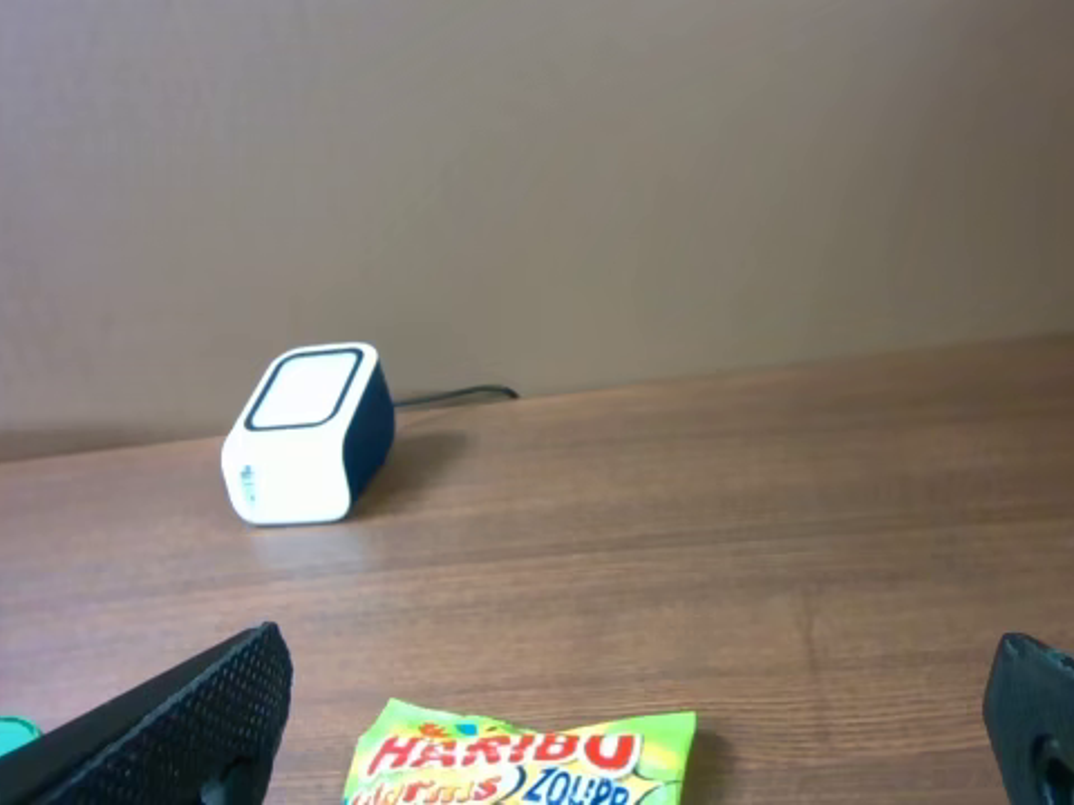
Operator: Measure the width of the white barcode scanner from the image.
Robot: Around 11.1 cm across.
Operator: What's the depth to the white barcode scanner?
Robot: I'd say 48.1 cm.
